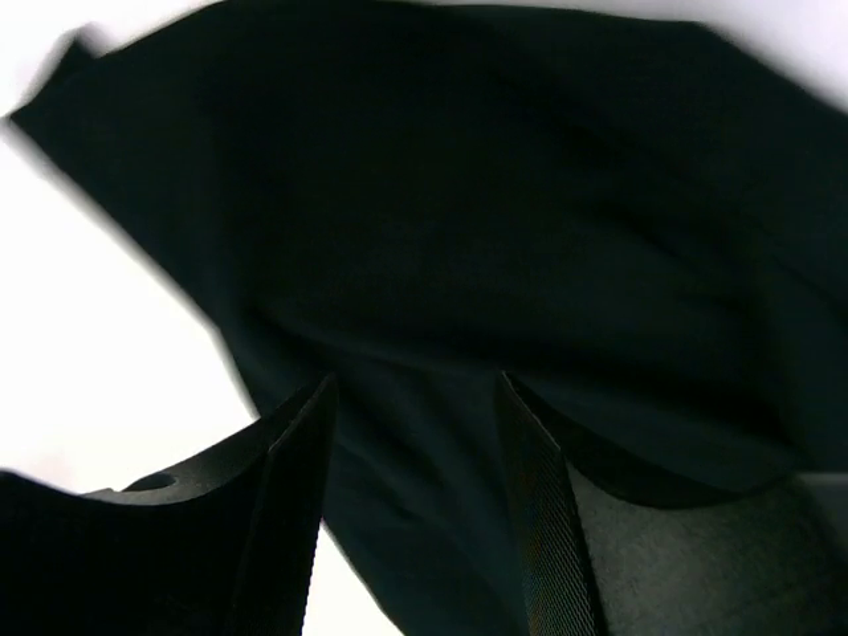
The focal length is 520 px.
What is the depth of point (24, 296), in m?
0.198
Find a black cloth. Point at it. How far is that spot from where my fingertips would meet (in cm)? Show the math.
Where the fingertips would meet: pixel (413, 384), depth ≈ 14.9 cm
Black cloth: pixel (407, 199), depth ≈ 16.9 cm
Ahead = object depth - fingertip depth = 16.9 - 14.9 = 2.0 cm
Right of the fingertips ≈ -0.2 cm
Down from the fingertips ≈ -5.8 cm
Straight-line distance = sqrt(ahead^2 + right^2 + down^2) = sqrt(2.0^2 + (-0.2)^2 + (-5.8)^2) = 6.1 cm
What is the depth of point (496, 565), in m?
0.260
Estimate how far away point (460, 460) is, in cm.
22.9
